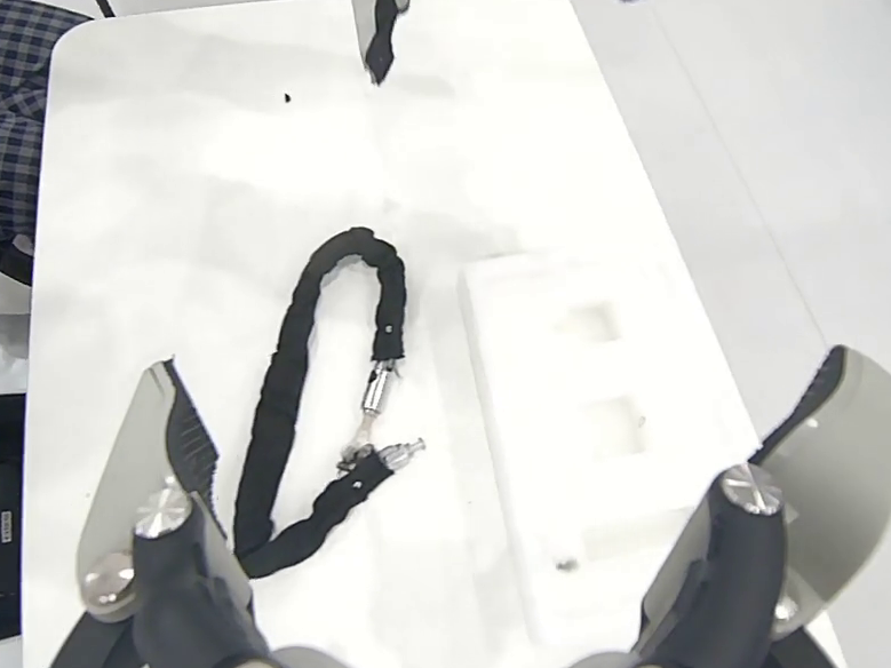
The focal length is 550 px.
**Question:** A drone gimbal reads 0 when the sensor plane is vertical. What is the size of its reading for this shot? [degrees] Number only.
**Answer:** 69

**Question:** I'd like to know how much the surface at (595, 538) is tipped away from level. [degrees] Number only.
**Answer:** 3

